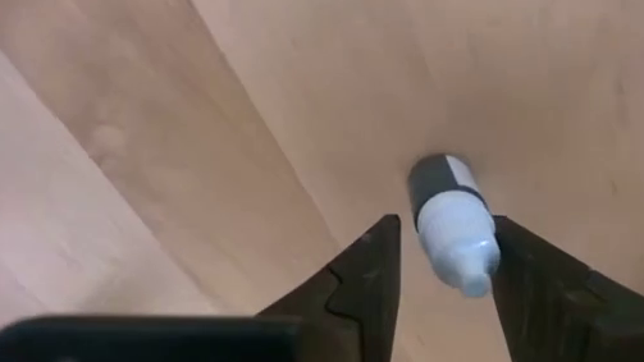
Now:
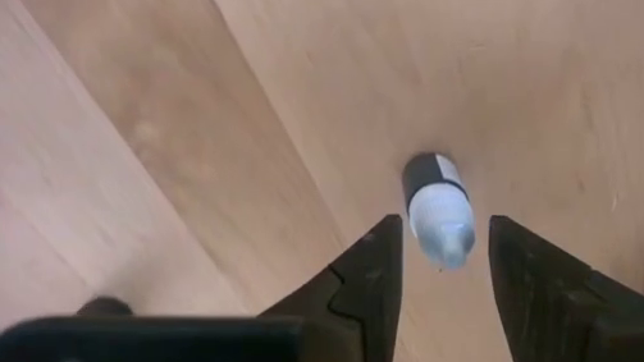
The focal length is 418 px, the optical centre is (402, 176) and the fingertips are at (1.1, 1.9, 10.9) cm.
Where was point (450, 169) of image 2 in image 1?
[464, 173]
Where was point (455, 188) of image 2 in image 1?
[472, 197]
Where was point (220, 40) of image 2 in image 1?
[189, 28]
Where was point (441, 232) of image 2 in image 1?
[459, 252]
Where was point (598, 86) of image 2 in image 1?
[634, 77]
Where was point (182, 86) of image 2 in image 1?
[146, 83]
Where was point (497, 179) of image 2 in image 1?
[517, 183]
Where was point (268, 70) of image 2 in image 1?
[247, 64]
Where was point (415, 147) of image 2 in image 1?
[422, 148]
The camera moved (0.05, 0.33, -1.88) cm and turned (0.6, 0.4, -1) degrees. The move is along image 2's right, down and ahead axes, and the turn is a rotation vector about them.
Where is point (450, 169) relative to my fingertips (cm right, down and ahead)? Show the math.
In image 1: (464, 173)
Lens distortion: small
With the camera's turn undone = (464, 173) rotated by (-0.6, -0.4, 1) degrees = (461, 178)
Disparity in x = 461 − 450 = 11 px
Pixels from centre = 461 − 402 = 59 px
Depth = (focal length × move right − pixels from centre × move ahead) / disparity = (418 × 0.05 − 59 × (-1.88)) / 11 = (20.9 − (-110.92)) / 11 = 131.82 / 11 = 12.0 cm
Right of the camera = (x − centre x) × depth / focal length = (450 − 402) × 12.0 / 418 = 1.4 cm
Down from the camera = (y − centre y) × depth / focal length = (169 − 176) × 12.0 / 418 = -0.2 cm
From the fingertips = (right, down, depth) − fingertips = (1.4, -0.2, 12.0) − (1.1, 1.9, 10.9) = (0.3, -2.1, 1.1) cm
Between the fingers? no
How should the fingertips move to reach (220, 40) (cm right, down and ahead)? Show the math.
In image 1: (189, 28)
Lens distortion: small
With the camera's turn undone = (189, 28) rotated by (-0.6, -0.4, 1) degrees = (189, 29)
Disparity in x = 189 − 220 = -31 px
Pixels from centre = 189 − 402 = -213 px
Depth = (focal length × move right − pixels from centre × move ahead) / disparity = (418 × 0.05 − (-213) × (-1.88)) / (-31) = (20.9 − 400.44) / (-31) = -379.54 / (-31) = 12.2 cm
Right of the camera = (x − centre x) × depth / focal length = (220 − 402) × 12.2 / 418 = -5.3 cm
Down from the camera = (y − centre y) × depth / focal length = (40 − 176) × 12.2 / 418 = -4.0 cm
From the fingertips = (right, down, depth) − fingertips = (-5.3, -4.0, 12.2) − (1.1, 1.9, 10.9) = (-6.4, -5.9, 1.3) cm
Between the fingers? no
